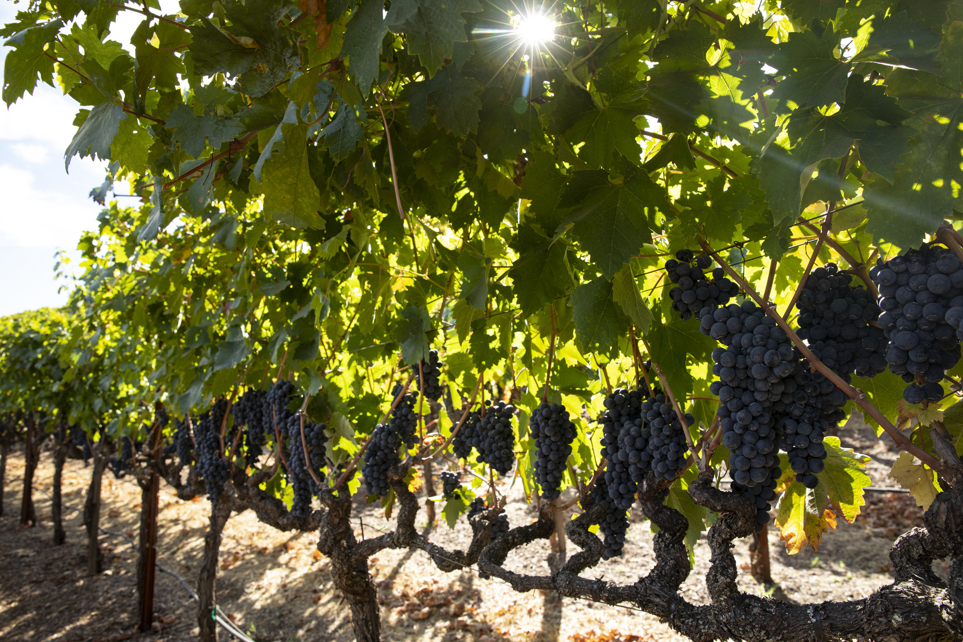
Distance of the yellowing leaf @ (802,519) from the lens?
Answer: The depth is 77.9 cm.
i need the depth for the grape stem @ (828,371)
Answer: It's about 54.7 cm away.
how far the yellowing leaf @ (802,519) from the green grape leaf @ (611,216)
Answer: Estimated: 45.8 cm.
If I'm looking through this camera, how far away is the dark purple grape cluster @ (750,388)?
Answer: I'd estimate 58.4 cm.
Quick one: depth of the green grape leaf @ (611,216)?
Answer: 61.5 cm, roughly.
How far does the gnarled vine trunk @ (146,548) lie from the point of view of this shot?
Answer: Its depth is about 272.4 cm.
